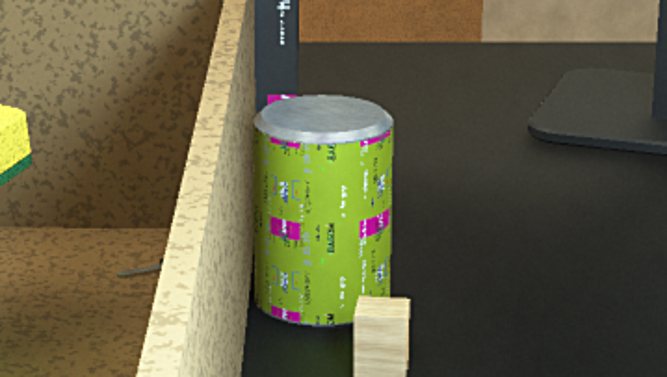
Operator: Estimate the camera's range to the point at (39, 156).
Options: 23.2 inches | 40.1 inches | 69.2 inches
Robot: 40.1 inches
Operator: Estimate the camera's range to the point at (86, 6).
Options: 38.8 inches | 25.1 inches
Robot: 38.8 inches
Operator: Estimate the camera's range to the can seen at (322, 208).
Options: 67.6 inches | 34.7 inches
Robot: 34.7 inches
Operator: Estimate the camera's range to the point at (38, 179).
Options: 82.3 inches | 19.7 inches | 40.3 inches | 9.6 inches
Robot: 40.3 inches
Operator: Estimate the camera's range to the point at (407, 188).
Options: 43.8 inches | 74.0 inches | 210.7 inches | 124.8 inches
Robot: 43.8 inches
